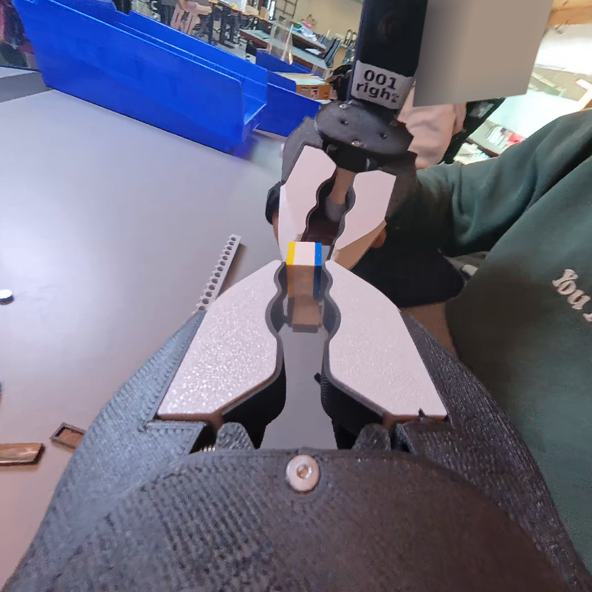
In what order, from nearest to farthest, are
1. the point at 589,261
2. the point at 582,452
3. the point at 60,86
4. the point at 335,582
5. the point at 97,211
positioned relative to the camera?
the point at 335,582 → the point at 582,452 → the point at 589,261 → the point at 97,211 → the point at 60,86

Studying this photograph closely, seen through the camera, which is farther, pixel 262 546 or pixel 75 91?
pixel 75 91

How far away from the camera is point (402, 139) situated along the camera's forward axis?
0.192m

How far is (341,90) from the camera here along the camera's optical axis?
2.845 ft

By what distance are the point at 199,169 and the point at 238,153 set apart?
0.346 ft

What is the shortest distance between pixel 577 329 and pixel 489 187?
220 mm

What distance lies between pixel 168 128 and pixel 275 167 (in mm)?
169

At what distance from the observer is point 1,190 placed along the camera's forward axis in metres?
0.236

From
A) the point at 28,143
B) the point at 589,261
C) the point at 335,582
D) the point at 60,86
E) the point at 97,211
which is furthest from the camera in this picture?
the point at 60,86

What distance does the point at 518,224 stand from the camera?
275 millimetres

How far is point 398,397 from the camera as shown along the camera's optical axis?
68 mm

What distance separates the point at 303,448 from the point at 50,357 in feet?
0.511

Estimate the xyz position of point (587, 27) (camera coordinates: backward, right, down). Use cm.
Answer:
(-379.3, 438.1, -405.9)

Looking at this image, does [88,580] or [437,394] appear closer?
[88,580]

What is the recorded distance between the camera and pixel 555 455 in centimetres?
17.8

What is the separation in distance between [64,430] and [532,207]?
40.9 centimetres

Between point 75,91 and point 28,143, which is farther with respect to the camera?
point 75,91

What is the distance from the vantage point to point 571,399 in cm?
18.1

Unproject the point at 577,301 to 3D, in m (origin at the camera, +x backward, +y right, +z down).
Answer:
(-0.201, 0.213, 0.003)

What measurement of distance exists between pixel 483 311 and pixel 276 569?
0.298m

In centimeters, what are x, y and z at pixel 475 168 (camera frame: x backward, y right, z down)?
(-36.0, 24.7, -17.7)

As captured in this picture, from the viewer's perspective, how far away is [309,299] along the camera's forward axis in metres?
0.138

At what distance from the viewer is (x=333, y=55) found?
122.10 inches
